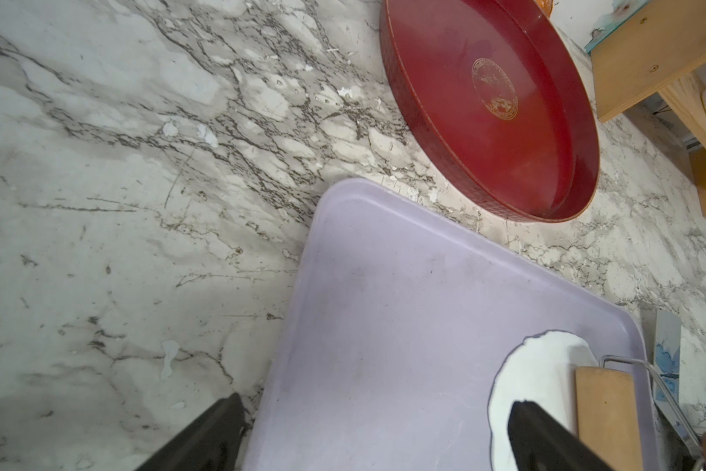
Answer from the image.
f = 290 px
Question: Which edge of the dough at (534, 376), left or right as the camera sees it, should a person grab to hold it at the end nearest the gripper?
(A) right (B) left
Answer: B

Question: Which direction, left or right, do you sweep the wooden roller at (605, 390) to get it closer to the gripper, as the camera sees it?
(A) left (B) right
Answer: A

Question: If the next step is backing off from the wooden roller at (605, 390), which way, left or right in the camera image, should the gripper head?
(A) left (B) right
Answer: A

